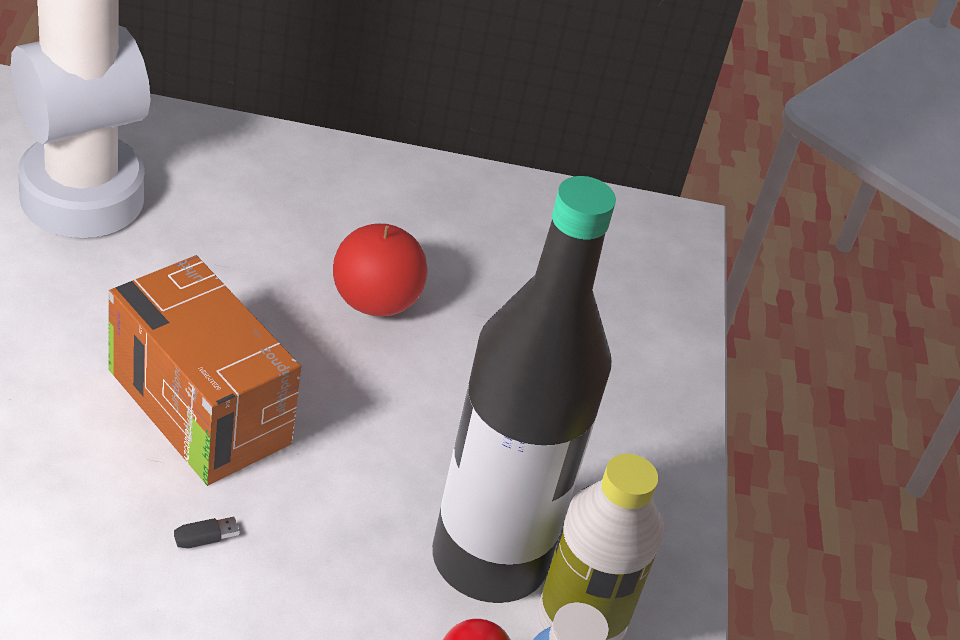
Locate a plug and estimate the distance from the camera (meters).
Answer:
[205, 532], 0.991 meters

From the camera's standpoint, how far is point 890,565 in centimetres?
226.2

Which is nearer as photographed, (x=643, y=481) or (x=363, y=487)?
(x=643, y=481)

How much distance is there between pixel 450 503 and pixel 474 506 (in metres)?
0.03

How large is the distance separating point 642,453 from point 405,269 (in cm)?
20.9

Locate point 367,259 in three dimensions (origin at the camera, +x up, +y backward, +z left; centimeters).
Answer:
(4.2, -112.1, 7.8)

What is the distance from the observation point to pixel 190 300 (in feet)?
3.40

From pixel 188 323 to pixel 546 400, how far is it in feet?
0.89

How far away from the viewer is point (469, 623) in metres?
0.94

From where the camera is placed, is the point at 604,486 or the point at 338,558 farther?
the point at 338,558

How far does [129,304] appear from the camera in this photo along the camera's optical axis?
40.39 inches

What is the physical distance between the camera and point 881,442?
2.43 metres

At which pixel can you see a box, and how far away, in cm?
(202, 368), 99.7 cm

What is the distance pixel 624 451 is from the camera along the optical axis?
1.11m

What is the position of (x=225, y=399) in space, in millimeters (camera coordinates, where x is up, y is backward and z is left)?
(-49, -982, 155)

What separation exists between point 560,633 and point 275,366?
266 mm

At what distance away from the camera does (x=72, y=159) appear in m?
1.14

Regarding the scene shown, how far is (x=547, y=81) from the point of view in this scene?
159.3 cm

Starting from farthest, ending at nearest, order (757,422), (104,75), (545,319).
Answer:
(757,422) > (104,75) > (545,319)
